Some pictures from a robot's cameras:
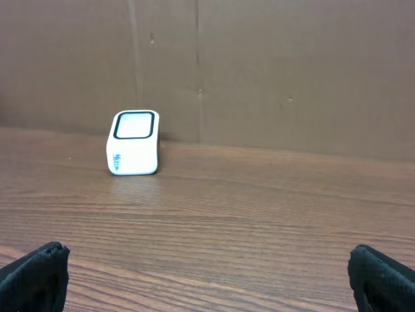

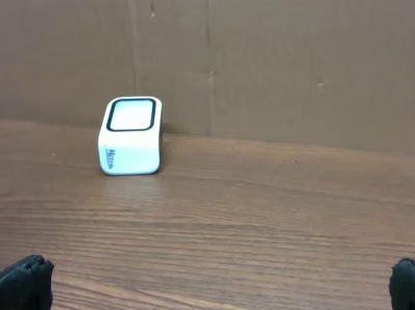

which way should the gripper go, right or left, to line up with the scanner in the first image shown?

left

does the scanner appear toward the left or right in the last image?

left

